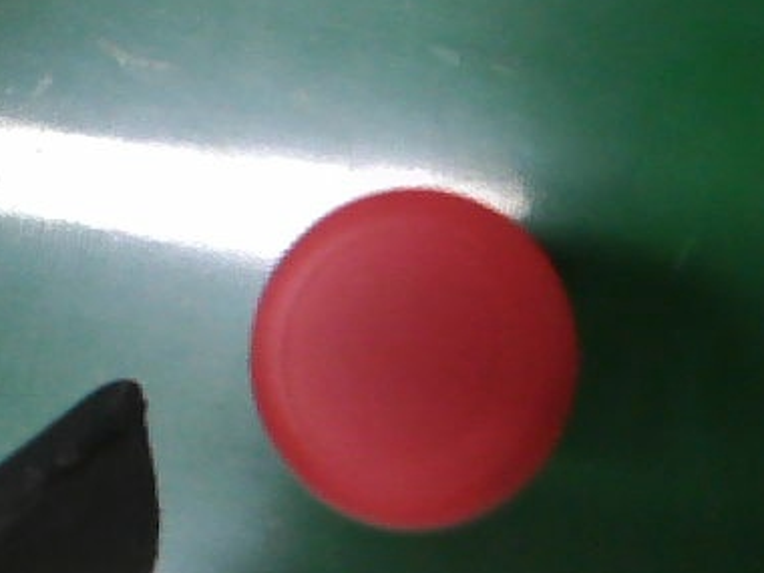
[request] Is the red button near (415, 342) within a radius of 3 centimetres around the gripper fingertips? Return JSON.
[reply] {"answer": true}
